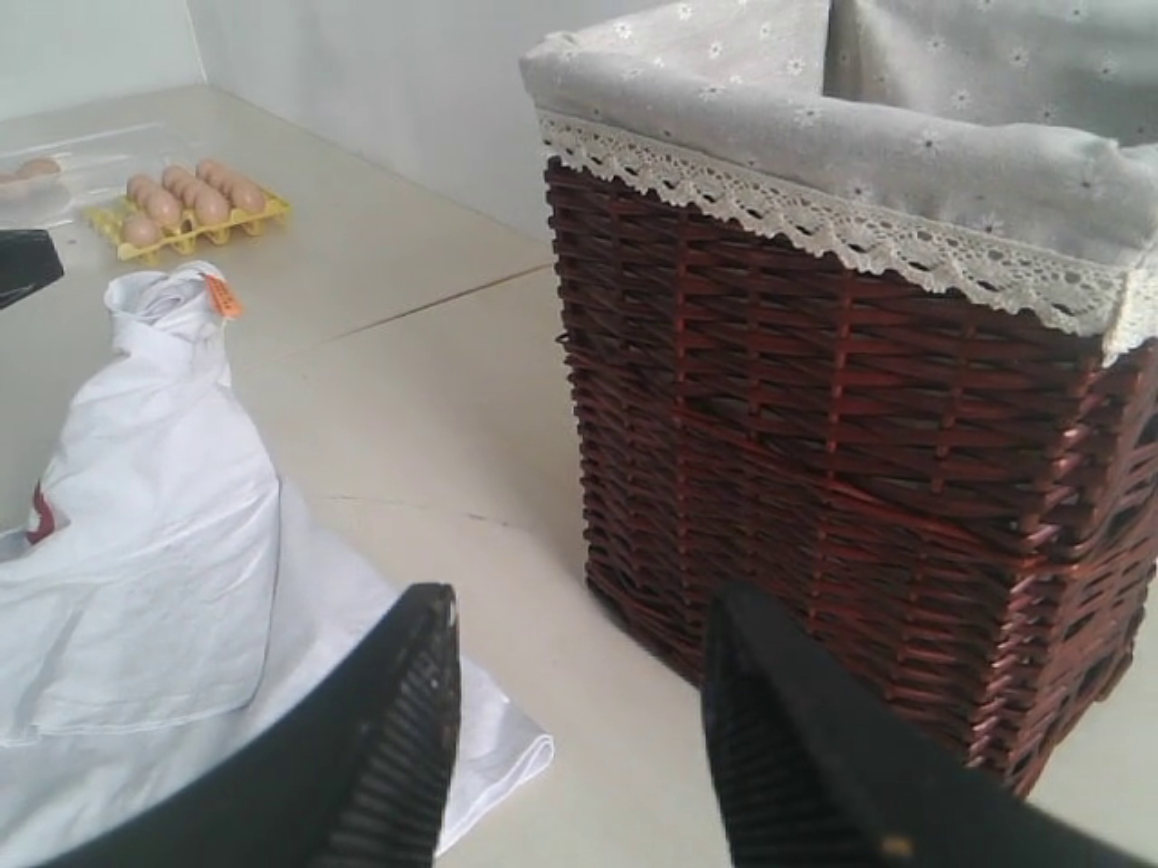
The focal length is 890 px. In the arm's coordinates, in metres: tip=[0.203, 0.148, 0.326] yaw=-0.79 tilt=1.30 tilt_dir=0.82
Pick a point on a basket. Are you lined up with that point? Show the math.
Basket: at (818, 424)
Where the gripper would land if lowered vertically: below the image
Gap right in the image ≈ 0.090 m
Gap up in the image ≈ 0.223 m
Image right, in the arm's axes = (cos(yaw), sin(yaw)) = (cos(-0.79), sin(-0.79)) = (0.704, -0.710)
Image up, in the arm's axes = (-sin(yaw), cos(yaw)) = (0.710, 0.704)
Move = gap right * image right + gap up * image up = 0.090 * (0.704, -0.710) + 0.223 * (0.710, 0.704) = (0.222, 0.093) m
Goal = tip + move = (0.203, 0.148) + (0.222, 0.093) = (0.425, 0.241) m
Distance to move = sqrt(0.222^2 + 0.093^2) = 0.241 m
Lined up (within 0.02 m)? 0.241 >= 0.02, so no
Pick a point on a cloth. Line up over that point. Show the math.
Cloth: at (963, 145)
Where the gripper would land if lowered vertically: below the image
Gap right in the image ≈ 0.119 m
Gap up in the image ≈ 0.197 m
Image right, in the arm's axes = (cos(yaw), sin(yaw)) = (cos(-0.79), sin(-0.79)) = (0.704, -0.710)
Image up, in the arm's axes = (-sin(yaw), cos(yaw)) = (0.710, 0.704)
Move = gap right * image right + gap up * image up = 0.119 * (0.704, -0.710) + 0.197 * (0.710, 0.704) = (0.224, 0.054) m
Goal = tip + move = (0.203, 0.148) + (0.224, 0.054) = (0.427, 0.202) m
Distance to move = sqrt(0.224^2 + 0.054^2) = 0.230 m
Already lined up (within 0.02 m)? 0.230 >= 0.02, so no
